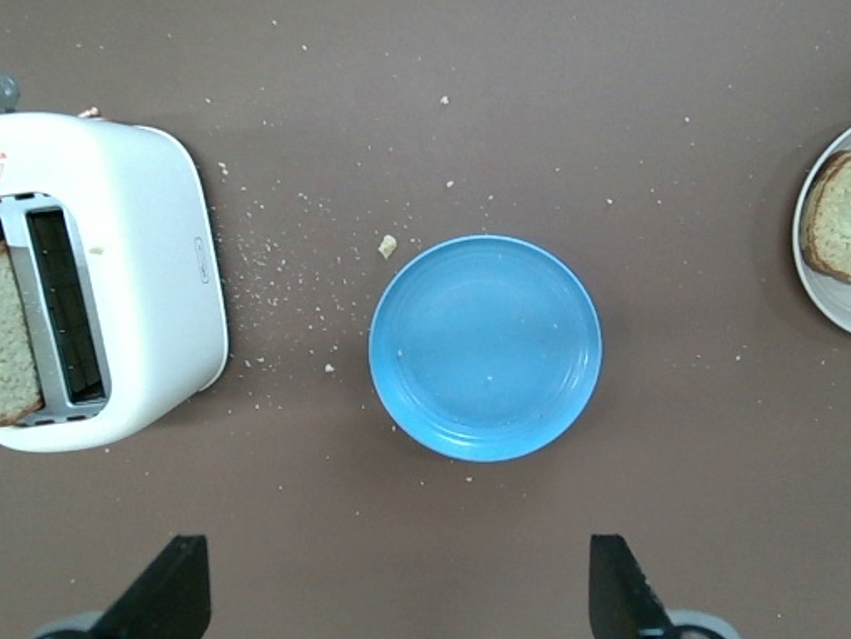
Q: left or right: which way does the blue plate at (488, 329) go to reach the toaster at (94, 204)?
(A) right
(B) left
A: (B)
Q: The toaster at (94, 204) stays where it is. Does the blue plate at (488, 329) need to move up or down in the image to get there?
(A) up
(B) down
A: (A)
